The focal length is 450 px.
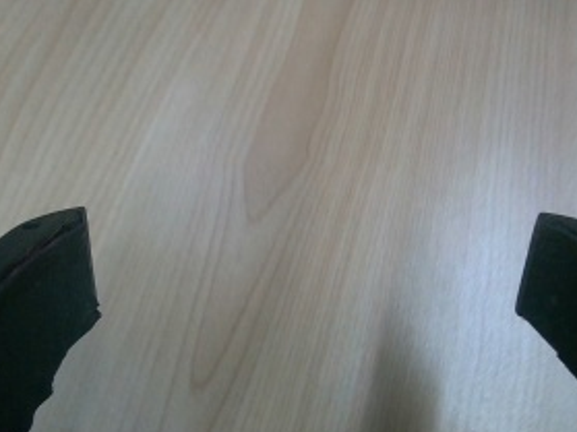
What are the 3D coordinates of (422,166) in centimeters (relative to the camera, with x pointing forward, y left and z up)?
(16.7, -4.9, 1.8)

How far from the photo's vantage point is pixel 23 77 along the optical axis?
0.20m

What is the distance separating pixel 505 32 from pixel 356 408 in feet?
0.54

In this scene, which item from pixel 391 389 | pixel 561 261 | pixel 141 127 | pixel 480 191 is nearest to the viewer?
pixel 561 261

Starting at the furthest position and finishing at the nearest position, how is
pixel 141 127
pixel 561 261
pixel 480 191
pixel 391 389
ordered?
pixel 141 127, pixel 480 191, pixel 391 389, pixel 561 261

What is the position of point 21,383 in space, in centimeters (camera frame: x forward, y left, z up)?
(6.5, 4.0, -2.5)

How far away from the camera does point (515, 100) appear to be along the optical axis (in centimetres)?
17.8

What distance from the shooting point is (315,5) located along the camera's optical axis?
0.21m

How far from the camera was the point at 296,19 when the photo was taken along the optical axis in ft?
0.67

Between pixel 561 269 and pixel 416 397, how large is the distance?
0.07 m

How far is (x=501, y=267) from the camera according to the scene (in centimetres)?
15.0

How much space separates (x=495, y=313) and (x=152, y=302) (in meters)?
0.11

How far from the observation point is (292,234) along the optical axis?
6.26 inches

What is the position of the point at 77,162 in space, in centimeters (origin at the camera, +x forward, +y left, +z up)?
(17.8, 8.6, 2.2)

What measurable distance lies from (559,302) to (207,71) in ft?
0.53

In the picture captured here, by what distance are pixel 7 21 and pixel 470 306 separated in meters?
0.25

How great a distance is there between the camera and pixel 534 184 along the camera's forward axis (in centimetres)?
16.2

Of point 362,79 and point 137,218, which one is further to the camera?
point 362,79

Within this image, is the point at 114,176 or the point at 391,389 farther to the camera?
the point at 114,176

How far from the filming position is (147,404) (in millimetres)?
138

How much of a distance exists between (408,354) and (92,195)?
12.8 centimetres

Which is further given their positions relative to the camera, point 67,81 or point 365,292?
point 67,81

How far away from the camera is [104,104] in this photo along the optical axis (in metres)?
0.19
